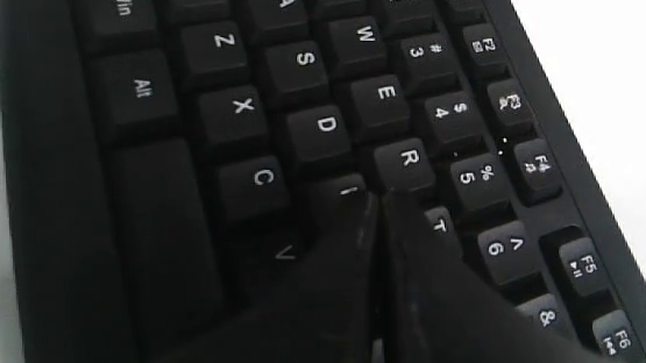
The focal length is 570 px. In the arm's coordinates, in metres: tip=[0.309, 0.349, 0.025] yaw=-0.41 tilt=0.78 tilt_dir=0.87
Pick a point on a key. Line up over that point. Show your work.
Key: pixel (175, 282)
Going straight down, the gripper lands at: (358, 270)
Error right in the picture: about -0.040 m
Error up in the picture: about -0.003 m
Picture right, in the arm's axes = (cos(yaw), sin(yaw)) = (cos(-0.41), sin(-0.41)) = (0.917, -0.399)
Picture up, in the arm's axes = (-sin(yaw), cos(yaw)) = (0.399, 0.917)
Move = error right * picture right + error up * picture up = -0.040 * (0.917, -0.399) + (-0.003) * (0.399, 0.917) = (-0.038, 0.013) m
Goal = tip + move = (0.309, 0.349) + (-0.038, 0.013) = (0.271, 0.362) m
Length of the move = sqrt((-0.038)^2 + 0.013^2) = 0.040 m
Lined up before the move (within 0.02 m)? 0.040 >= 0.02, so no
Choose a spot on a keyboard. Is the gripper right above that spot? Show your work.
Keyboard: pixel (239, 54)
Going straight down, the gripper lands at: (358, 270)
Error right in the picture: about -0.033 m
Error up in the picture: about 0.052 m
Picture right, in the arm's axes = (cos(yaw), sin(yaw)) = (cos(-0.41), sin(-0.41)) = (0.917, -0.399)
Picture up, in the arm's axes = (-sin(yaw), cos(yaw)) = (0.399, 0.917)
Move = error right * picture right + error up * picture up = -0.033 * (0.917, -0.399) + 0.052 * (0.399, 0.917) = (-0.010, 0.061) m
Goal = tip + move = (0.309, 0.349) + (-0.010, 0.061) = (0.299, 0.410) m
Length of the move = sqrt((-0.010)^2 + 0.061^2) = 0.062 m
Lined up (within 0.02 m)? 0.062 >= 0.02, so no
